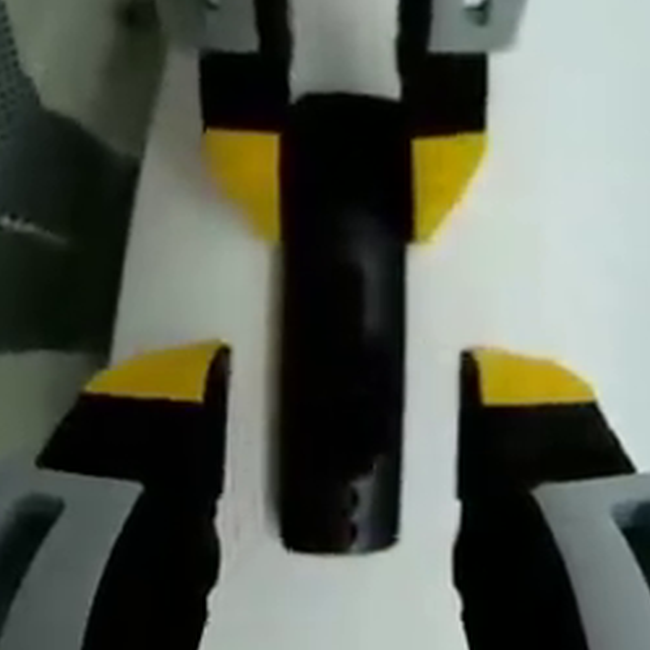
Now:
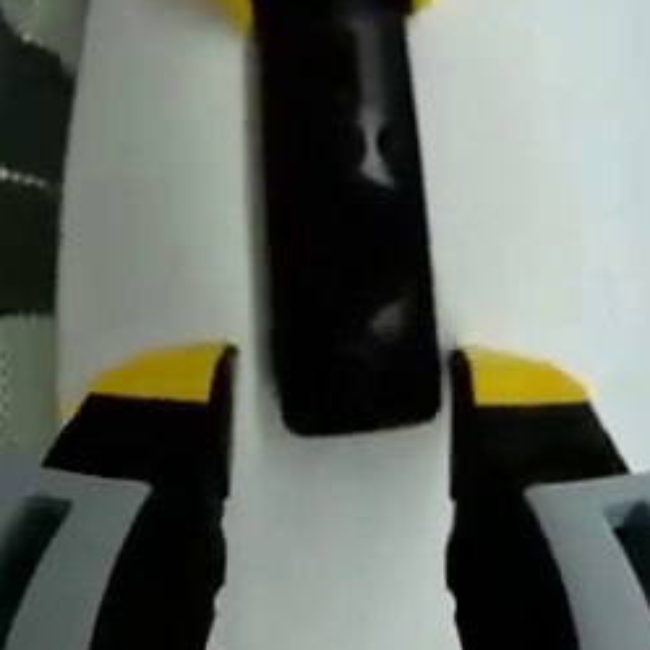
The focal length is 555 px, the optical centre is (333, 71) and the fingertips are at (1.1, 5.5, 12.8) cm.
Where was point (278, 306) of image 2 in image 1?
[286, 451]
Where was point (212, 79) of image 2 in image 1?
[242, 268]
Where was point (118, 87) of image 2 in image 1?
[163, 256]
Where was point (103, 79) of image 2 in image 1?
[149, 253]
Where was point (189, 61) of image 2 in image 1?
[223, 250]
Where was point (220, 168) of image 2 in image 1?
[245, 340]
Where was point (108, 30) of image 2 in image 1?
[155, 212]
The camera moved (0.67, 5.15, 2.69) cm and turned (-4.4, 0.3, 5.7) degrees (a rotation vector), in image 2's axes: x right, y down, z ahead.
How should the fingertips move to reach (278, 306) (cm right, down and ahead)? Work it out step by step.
Same point in image 1: (286, 451)
Lens distortion: too large to triangulate
Depth by eye ≈ 13.7 cm
Right of the camera ≈ -1.5 cm
Down from the camera ≈ 6.2 cm
From the fingertips = (right, down, depth) - fingertips = (-1.5, 6.2, 13.7) - (1.1, 5.5, 12.8) = (-2.6, 0.7, 0.9) cm
Would closing now pinch that exact spot? maybe
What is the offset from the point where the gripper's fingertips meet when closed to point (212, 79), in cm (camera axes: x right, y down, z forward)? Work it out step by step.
Same point in image 1: (242, 268)
Lens distortion: too large to triangulate
Depth by eye ≈ 15.8 cm
Right of the camera = (x - centre x) × depth / focal length = (212 - 333) × 15.8 / 555 = -3.4 cm
Down from the camera = (y - centre y) × depth / focal length = (79 - 71) × 15.8 / 555 = 0.2 cm
From the fingertips = (right, down, depth) - fingertips = (-3.4, 0.2, 15.8) - (1.1, 5.5, 12.8) = (-4.5, -5.3, 3.0) cm
Would closing now pinch that exact spot? no
